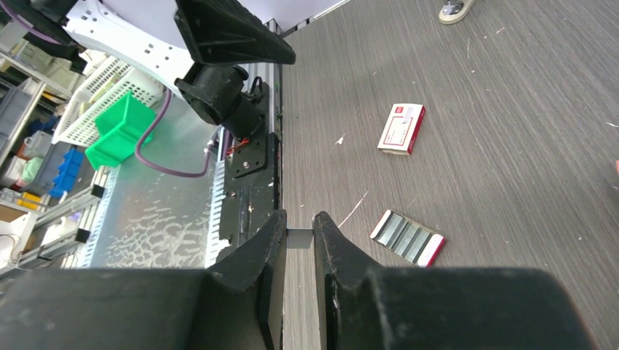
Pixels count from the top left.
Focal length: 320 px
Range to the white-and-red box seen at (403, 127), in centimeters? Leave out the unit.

39.3

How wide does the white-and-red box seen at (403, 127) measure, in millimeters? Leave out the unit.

41

